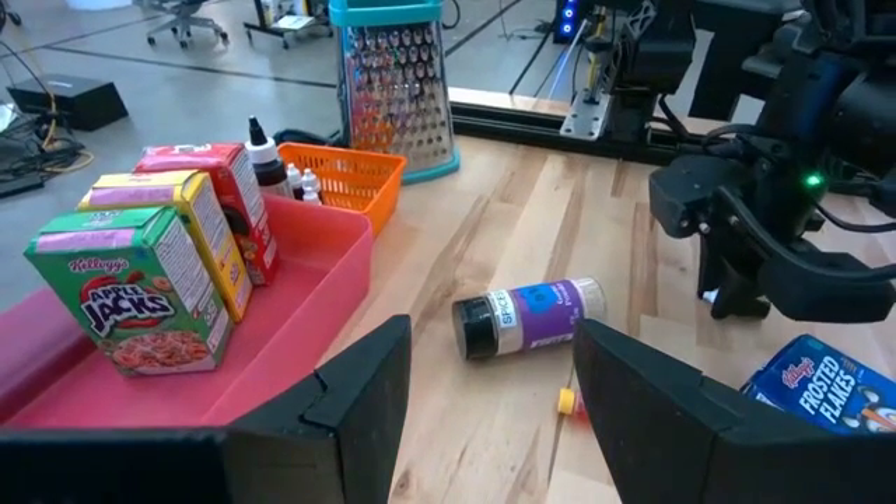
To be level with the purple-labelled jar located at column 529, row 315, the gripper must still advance 8 in.
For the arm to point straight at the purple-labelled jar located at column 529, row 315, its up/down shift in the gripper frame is 4 in down.
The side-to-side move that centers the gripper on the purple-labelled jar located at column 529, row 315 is 2 in to the right.
